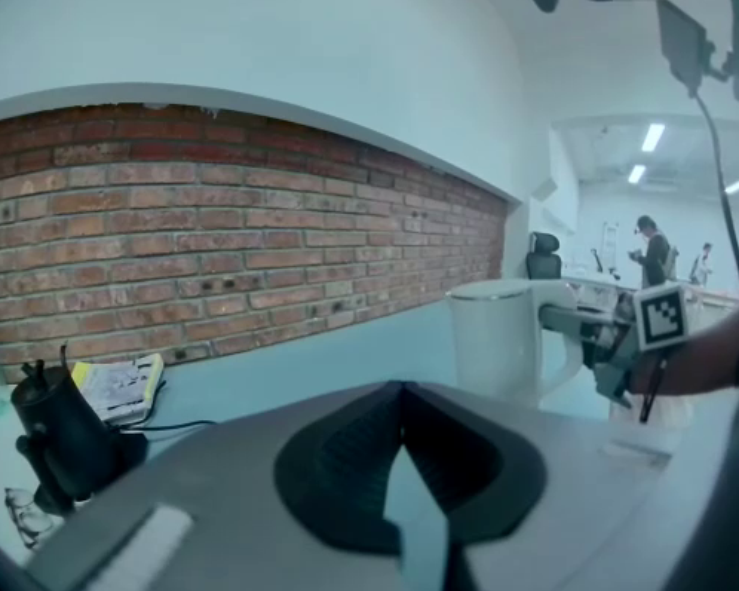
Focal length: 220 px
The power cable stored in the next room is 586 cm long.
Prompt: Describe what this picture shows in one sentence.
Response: A wide-angle view from a gripper shows a tabletop beside a brick wall, with a white kettle on the right, a black object on the left and people in the background.

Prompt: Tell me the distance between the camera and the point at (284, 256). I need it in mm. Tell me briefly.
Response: Depth: 649 millimeters.

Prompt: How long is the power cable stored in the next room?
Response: The power cable stored in the next room is 586 cm long.

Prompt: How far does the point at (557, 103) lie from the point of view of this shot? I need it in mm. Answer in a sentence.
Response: It's 1034 millimeters away.

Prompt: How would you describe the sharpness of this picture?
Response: Somewhat soft and blurry.

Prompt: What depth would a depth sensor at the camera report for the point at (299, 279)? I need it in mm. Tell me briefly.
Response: 693 millimeters or so.

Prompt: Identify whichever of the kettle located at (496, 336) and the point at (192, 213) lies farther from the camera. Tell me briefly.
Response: The point at (192, 213).

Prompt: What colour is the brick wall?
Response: The brick wall is reddish-brown.

